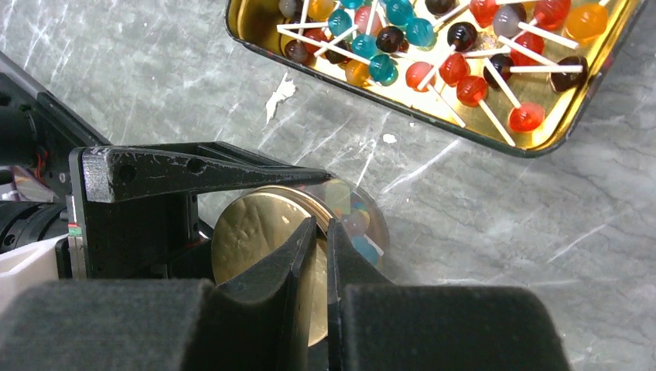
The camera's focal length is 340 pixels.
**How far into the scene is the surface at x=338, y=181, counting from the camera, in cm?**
20.5

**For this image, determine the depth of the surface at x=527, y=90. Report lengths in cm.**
16.0

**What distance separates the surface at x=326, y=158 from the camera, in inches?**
8.7

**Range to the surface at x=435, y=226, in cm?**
19.5

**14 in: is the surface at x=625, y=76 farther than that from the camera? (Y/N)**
N

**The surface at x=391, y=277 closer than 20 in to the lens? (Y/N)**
Y

